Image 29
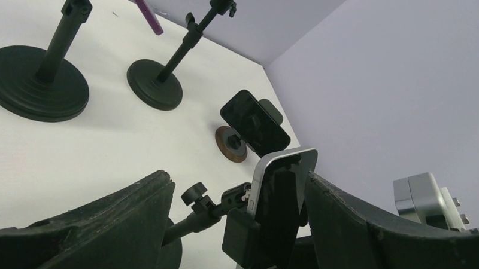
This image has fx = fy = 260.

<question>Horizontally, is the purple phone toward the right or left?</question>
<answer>left</answer>
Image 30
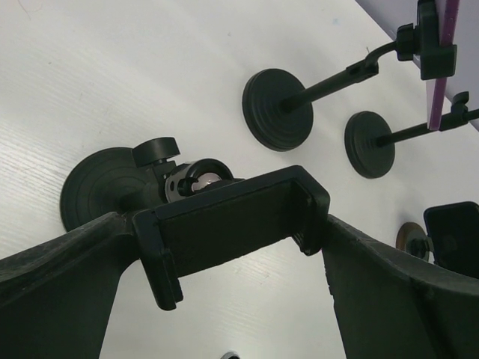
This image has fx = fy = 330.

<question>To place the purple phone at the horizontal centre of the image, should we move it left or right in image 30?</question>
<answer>left</answer>
